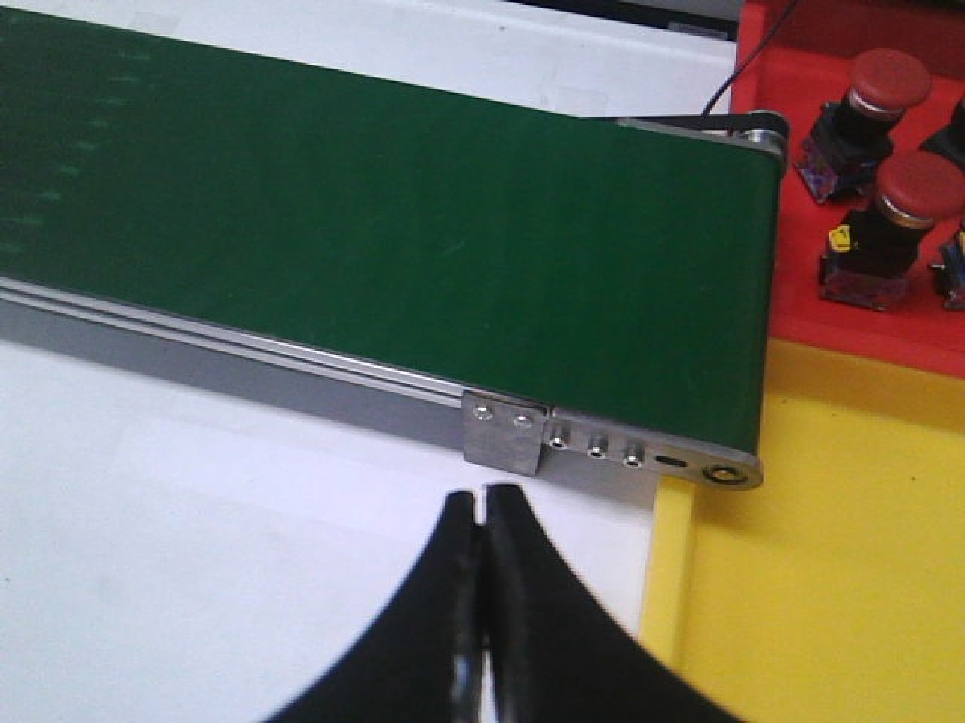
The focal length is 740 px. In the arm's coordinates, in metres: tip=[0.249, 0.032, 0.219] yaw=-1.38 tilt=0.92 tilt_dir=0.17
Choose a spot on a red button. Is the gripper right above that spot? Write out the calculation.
Red button: at (890, 79)
Going straight down, the gripper lands at: (484, 710)
Error right in the image ≈ 0.195 m
Error up in the image ≈ 0.260 m
Image right, in the arm's axes = (cos(yaw), sin(yaw)) = (cos(-1.38), sin(-1.38)) = (0.190, -0.982)
Image up, in the arm's axes = (-sin(yaw), cos(yaw)) = (0.982, 0.190)
Move = error right * image right + error up * image up = 0.195 * (0.190, -0.982) + 0.260 * (0.982, 0.190) = (0.292, -0.142) m
Target = tip + move = (0.249, 0.032) + (0.292, -0.142) = (0.541, -0.110) m
Distance to move = sqrt(0.292^2 + (-0.142)^2) = 0.325 m
Lined up (within 0.02 m)? 0.325 >= 0.02, so no
